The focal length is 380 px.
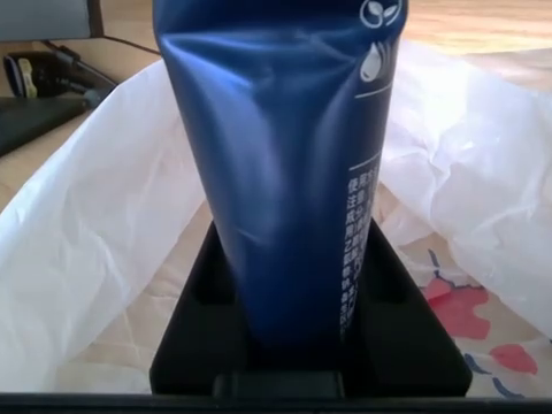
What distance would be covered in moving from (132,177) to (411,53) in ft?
0.52

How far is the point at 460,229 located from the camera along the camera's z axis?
0.20 metres

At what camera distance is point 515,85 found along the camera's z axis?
19.5cm

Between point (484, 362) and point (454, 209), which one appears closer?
point (484, 362)

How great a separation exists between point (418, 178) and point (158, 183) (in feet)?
0.45

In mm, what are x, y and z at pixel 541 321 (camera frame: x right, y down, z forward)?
(115, 50, 168)

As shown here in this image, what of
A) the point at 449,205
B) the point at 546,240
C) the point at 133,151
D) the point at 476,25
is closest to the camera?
the point at 133,151

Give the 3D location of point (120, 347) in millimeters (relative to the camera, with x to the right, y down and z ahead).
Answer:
(-68, 61, 161)

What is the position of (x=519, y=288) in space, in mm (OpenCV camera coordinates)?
(111, 37, 177)

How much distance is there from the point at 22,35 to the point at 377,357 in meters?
0.39

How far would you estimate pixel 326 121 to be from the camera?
5.0 centimetres

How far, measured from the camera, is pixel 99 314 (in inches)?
5.82

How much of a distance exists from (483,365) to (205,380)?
13.9 centimetres

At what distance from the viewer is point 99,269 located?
14.6 centimetres

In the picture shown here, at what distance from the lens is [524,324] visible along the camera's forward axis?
17.0 centimetres

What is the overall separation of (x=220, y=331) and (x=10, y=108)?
508 mm

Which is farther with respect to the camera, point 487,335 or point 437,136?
point 437,136

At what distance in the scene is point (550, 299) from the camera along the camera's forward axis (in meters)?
0.17

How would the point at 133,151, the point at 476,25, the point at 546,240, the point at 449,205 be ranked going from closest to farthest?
the point at 133,151 → the point at 546,240 → the point at 449,205 → the point at 476,25

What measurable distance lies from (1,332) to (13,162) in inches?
11.83

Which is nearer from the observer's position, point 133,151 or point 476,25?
point 133,151

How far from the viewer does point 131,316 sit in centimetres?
17.2

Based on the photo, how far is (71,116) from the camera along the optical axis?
0.44 m
